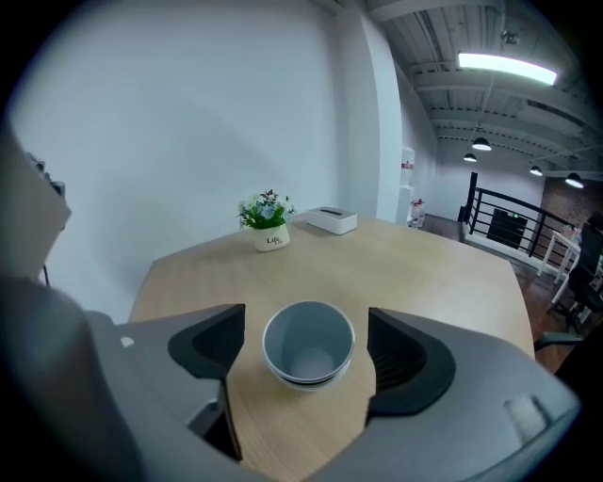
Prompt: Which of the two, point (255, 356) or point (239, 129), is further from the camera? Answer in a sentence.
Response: Of point (255, 356) and point (239, 129), the more distant from the viewpoint is point (239, 129).

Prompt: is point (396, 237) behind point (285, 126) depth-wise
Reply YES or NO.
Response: NO

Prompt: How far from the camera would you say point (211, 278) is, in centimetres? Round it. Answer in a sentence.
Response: The z-distance from the camera to point (211, 278) is 35 centimetres.

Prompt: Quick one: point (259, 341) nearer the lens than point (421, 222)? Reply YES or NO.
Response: YES

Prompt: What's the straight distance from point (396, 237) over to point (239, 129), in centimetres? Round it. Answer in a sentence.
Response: The real-world distance between point (396, 237) and point (239, 129) is approximately 80 centimetres.

